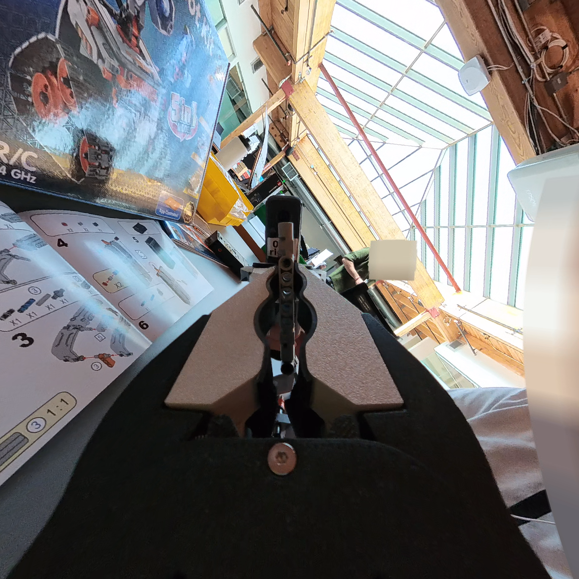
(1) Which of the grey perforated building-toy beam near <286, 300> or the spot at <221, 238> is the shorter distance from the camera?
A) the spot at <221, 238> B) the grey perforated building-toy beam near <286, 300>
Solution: B
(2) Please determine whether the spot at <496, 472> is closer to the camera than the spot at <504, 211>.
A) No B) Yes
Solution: B
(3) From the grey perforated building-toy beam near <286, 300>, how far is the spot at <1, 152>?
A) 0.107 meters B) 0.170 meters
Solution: B
